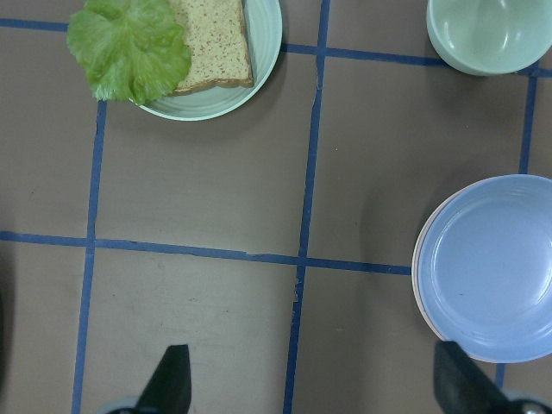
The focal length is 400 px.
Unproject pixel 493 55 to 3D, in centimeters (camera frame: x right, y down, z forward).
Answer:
(23.8, -16.9, 44.0)

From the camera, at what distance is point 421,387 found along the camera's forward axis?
0.461 meters

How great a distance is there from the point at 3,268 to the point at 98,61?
10.20 inches

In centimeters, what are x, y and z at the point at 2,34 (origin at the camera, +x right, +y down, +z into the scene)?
(-31.4, -19.9, 45.2)

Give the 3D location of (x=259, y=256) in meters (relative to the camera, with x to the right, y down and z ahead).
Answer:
(-0.022, 0.055, 0.458)

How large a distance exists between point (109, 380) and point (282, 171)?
312 mm

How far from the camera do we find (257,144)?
456mm

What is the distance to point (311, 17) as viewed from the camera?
45.4 centimetres

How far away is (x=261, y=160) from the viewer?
0.456m

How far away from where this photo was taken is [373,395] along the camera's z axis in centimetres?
46.1

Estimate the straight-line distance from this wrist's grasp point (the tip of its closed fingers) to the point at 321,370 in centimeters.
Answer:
32.9

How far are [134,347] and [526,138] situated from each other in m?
0.509

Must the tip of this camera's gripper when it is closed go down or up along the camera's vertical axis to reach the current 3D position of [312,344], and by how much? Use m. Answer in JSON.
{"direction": "down", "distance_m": 0.099}

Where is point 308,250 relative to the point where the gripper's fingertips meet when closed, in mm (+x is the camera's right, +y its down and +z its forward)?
(22, -9, 298)

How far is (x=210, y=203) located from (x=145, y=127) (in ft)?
0.373

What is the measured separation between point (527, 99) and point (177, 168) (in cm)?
40.8

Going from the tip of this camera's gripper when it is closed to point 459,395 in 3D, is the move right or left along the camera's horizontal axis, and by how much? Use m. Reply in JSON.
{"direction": "right", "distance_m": 0.044}

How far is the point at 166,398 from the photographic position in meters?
0.117

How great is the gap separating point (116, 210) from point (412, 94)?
14.28 inches

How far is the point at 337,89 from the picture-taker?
0.455 metres

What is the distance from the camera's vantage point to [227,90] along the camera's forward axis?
44.6cm

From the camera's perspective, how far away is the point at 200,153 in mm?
455
